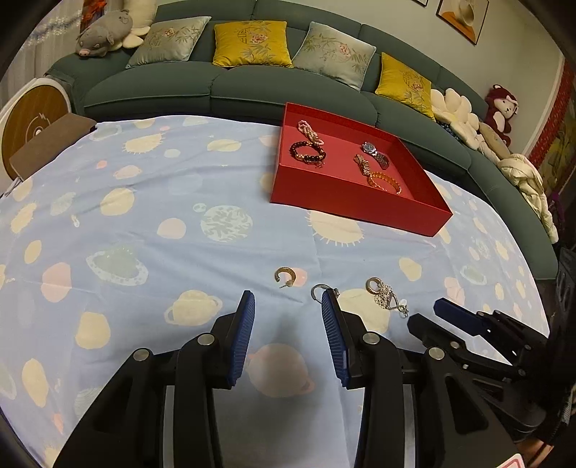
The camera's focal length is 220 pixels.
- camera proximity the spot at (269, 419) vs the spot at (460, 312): the spot at (269, 419)
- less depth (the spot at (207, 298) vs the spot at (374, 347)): the spot at (374, 347)
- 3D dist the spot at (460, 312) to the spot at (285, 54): 132.7 centimetres
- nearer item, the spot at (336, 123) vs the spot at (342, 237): the spot at (342, 237)
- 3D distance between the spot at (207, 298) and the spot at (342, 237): 15.0 centimetres
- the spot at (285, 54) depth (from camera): 89.5 centimetres
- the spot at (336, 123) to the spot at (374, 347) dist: 41.8 centimetres
